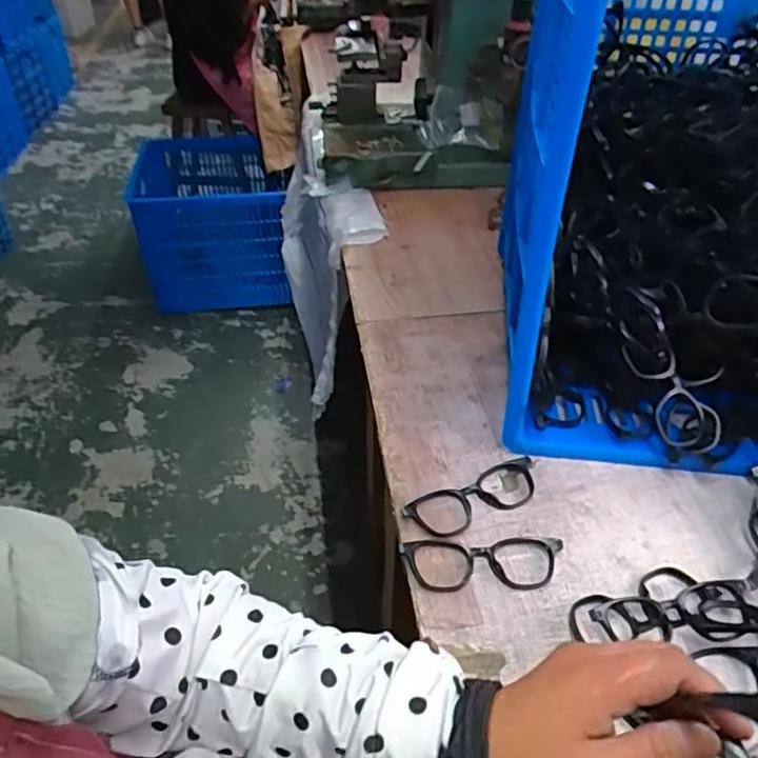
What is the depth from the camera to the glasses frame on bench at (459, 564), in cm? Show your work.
Edge pixels: (399, 552), (562, 548)
Actual size across the view ≈ 14.1 cm
Size in the image = √((562 − 399)² + (552 − 548)²) = 163 px
Focal length ≈ 630 px
Distance = focal length × actual size / size in the image = 630 × 14.1 / 163 = 54.5 cm
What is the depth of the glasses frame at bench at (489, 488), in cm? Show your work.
Edge pixels: (402, 517), (533, 463)
Actual size across the view ≈ 13.3 cm
Size in the image = √((533 − 402)² + (517 − 463)²) = 142 px
Distance = focal length × actual size / size in the image = 630 × 13.3 / 142 = 59.0 cm
